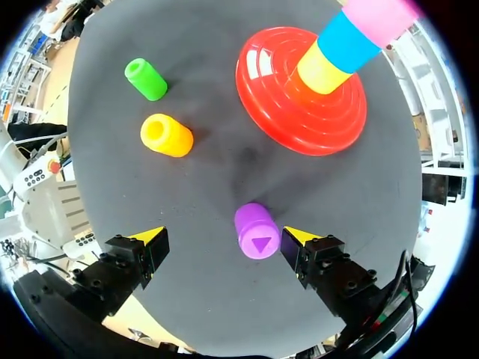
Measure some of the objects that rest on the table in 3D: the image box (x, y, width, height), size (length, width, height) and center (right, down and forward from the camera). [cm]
1. green cylinder: [124, 58, 44, 43]; [3.0, 2.5, 5.3]; [-8.7, -9.7, 11.5] cm
2. purple cylinder: [234, 203, 47, 57]; [3.3, 2.8, 5.4]; [1.3, 3.9, 12.9] cm

